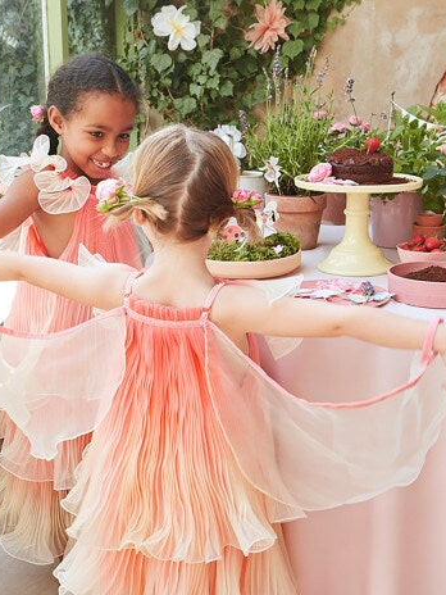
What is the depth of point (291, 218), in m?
2.371
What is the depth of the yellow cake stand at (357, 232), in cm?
215.8
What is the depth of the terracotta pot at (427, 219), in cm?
234.6
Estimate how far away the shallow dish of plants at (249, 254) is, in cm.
208.4
